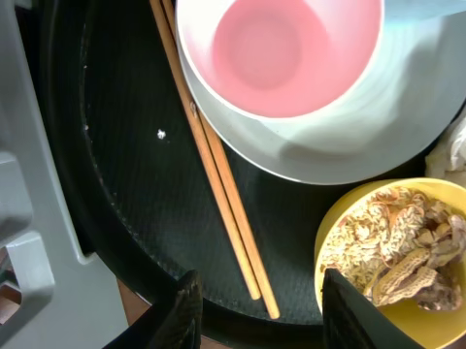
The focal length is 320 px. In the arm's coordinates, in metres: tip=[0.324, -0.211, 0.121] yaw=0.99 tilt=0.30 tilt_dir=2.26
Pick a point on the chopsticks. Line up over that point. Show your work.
Chopsticks: pixel (214, 179)
Going straight down, the gripper lands at: (246, 193)
Gap right in the image ≈ -0.022 m
Gap up in the image ≈ 0.010 m
Image right, in the arm's axes = (cos(yaw), sin(yaw)) = (cos(0.99), sin(0.99)) = (0.549, 0.836)
Image up, in the arm's axes = (-sin(yaw), cos(yaw)) = (-0.836, 0.549)
Move = gap right × image right + gap up × image up = -0.022 × (0.549, 0.836) + 0.010 × (-0.836, 0.549) = (-0.020, -0.013) m
Goal = tip + move = (0.324, -0.211) + (-0.020, -0.013) = (0.304, -0.224) m
Length of the move = √((-0.020)² + (-0.013)²) = 0.024 m
Already lined up (within 0.02 m)? 0.024 ≥ 0.02, so no
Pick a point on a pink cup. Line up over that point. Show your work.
Pink cup: pixel (279, 48)
Going straight down, the gripper lands at: (246, 193)
Gap right in the image ≈ 0.020 m
Gap up in the image ≈ 0.094 m
Image right, in the arm's axes = (cos(yaw), sin(yaw)) = (cos(0.99), sin(0.99)) = (0.549, 0.836)
Image up, in the arm's axes = (-sin(yaw), cos(yaw)) = (-0.836, 0.549)
Move = gap right × image right + gap up × image up = 0.020 × (0.549, 0.836) + 0.094 × (-0.836, 0.549) = (-0.068, 0.068) m
Goal = tip + move = (0.324, -0.211) + (-0.068, 0.068) = (0.256, -0.143) m
Length of the move = √((-0.068)² + 0.068²) = 0.096 m
Already lined up (within 0.02 m)? 0.096 ≥ 0.02, so no
